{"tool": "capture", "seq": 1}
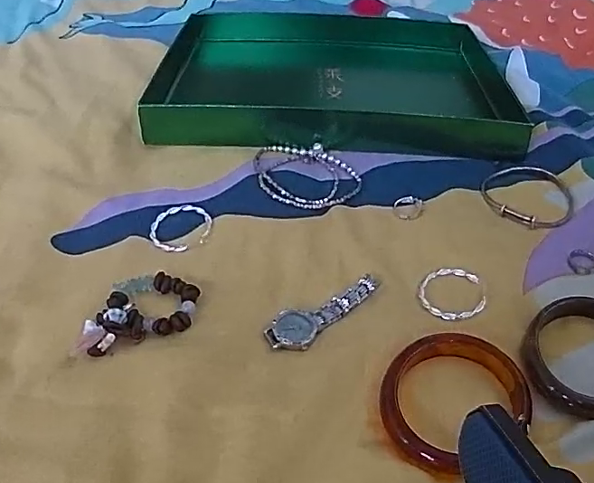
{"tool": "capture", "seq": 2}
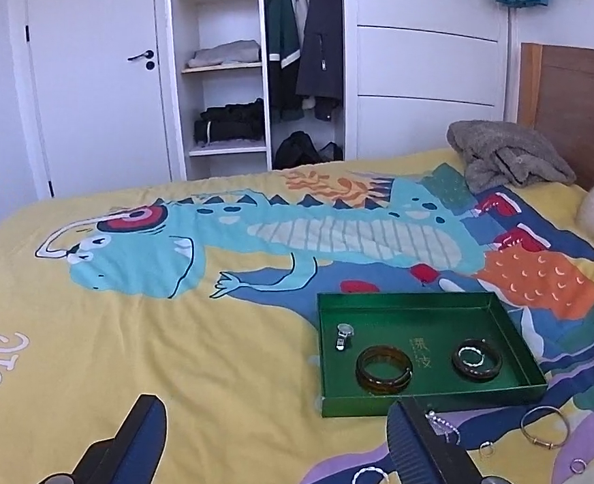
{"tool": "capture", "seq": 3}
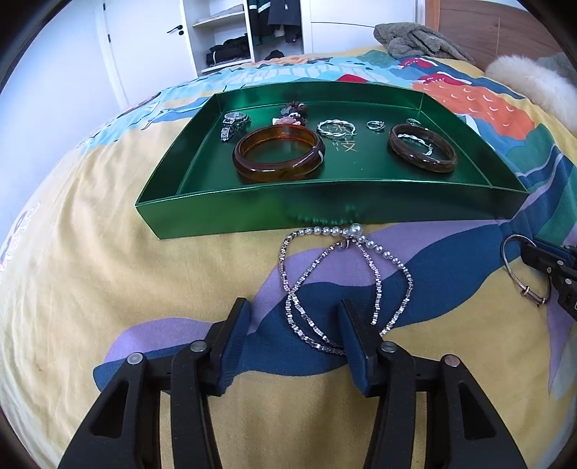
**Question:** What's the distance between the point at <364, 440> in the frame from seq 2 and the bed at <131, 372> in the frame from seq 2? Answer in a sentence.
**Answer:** The distance separating the point at <364, 440> in the frame from seq 2 and the bed at <131, 372> in the frame from seq 2 is roughly 32.2 centimetres.

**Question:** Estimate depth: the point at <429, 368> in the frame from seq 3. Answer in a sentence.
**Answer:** The estimated depth of the point at <429, 368> in the frame from seq 3 from the camera is 6.3 centimetres.

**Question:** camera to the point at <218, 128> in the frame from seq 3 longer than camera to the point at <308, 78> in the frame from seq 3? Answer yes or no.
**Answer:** no

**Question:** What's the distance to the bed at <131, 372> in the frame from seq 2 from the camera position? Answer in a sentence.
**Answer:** Relative to the camera, the bed at <131, 372> in the frame from seq 2 sits at a depth of 52.4 centimetres.

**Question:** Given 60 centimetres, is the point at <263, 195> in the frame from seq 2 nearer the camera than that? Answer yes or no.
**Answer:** no

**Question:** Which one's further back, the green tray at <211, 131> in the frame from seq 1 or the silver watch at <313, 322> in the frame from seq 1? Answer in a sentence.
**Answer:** Comparing the green tray at <211, 131> in the frame from seq 1 with the silver watch at <313, 322> in the frame from seq 1, the object at greater depth is the green tray.

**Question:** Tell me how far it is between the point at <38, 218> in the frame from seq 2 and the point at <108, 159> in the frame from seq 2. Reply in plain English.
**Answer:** Straight-line distance, the point at <38, 218> in the frame from seq 2 to the point at <108, 159> in the frame from seq 2: 127.1 centimetres.

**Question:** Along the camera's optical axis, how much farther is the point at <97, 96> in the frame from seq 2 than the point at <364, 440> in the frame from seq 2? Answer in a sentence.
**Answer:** Taking the point at <364, 440> in the frame from seq 2 as the reference, the point at <97, 96> in the frame from seq 2 is farther away by 170.3 centimetres.

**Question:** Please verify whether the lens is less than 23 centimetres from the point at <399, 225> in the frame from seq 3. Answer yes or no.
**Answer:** yes

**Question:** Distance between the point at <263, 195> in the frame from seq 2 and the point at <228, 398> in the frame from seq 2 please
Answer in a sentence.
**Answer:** The vector from the point at <263, 195> in the frame from seq 2 to the point at <228, 398> in the frame from seq 2 has a length of 72.2 centimetres.

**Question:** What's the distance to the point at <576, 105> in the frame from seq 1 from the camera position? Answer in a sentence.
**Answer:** By my estimate, the point at <576, 105> in the frame from seq 1 is 45.8 centimetres from the camera.

